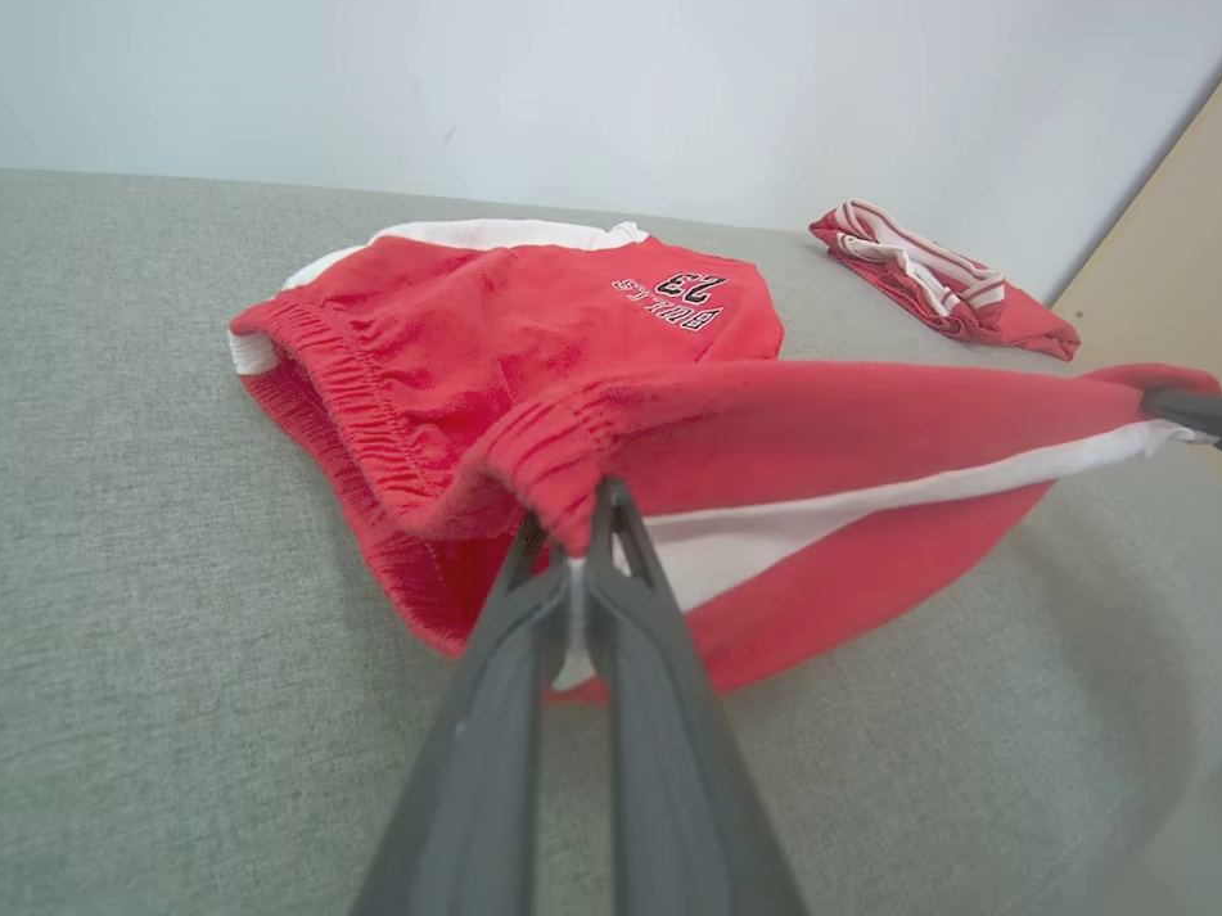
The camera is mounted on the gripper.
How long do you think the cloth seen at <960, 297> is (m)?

That's around 0.252 meters.

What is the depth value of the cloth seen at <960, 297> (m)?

I'd estimate 0.458 meters.

